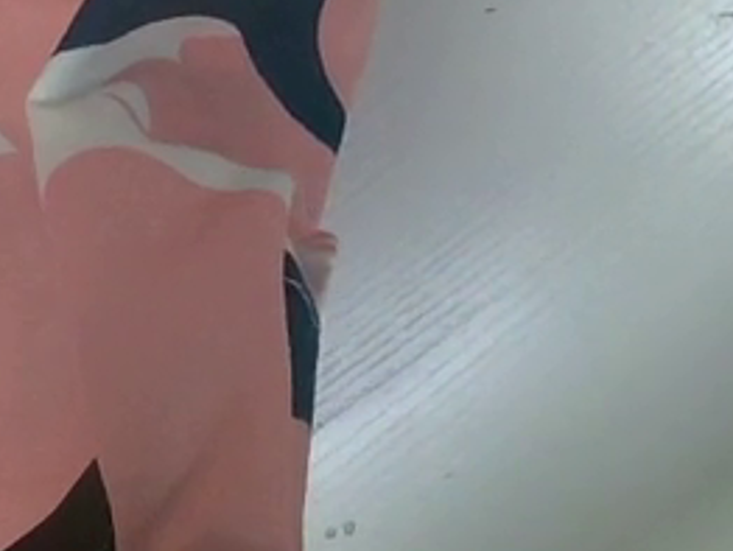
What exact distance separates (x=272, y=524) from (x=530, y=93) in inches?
7.35

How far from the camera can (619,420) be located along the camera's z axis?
0.982 ft

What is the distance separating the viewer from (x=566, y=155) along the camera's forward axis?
10.89 inches

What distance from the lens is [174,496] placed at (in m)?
0.10

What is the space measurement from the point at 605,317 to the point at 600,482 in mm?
47

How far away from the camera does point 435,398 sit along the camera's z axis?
29.0 centimetres

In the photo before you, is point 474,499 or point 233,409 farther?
point 474,499

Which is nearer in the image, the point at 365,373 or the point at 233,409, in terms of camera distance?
the point at 233,409

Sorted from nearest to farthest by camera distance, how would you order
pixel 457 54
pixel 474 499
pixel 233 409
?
pixel 233 409, pixel 457 54, pixel 474 499

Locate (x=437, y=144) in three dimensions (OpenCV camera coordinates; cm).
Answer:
(1.6, -3.1, 27.1)

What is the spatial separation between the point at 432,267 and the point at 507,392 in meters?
0.04

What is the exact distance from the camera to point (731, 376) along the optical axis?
0.985 ft

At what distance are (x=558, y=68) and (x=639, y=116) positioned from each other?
0.92 inches

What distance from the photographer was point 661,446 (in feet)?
1.00

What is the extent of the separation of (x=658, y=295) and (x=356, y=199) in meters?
0.08

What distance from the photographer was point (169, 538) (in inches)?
3.81

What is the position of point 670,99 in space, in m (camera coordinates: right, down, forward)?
(0.071, -0.042, 0.277)

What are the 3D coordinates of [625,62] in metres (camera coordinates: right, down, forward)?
(0.060, -0.050, 0.272)

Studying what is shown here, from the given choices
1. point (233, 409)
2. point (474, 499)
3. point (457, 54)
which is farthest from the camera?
point (474, 499)

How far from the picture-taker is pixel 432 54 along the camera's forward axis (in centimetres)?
26.4

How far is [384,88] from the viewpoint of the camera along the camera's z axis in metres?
0.27

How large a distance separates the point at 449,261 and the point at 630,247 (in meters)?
0.04
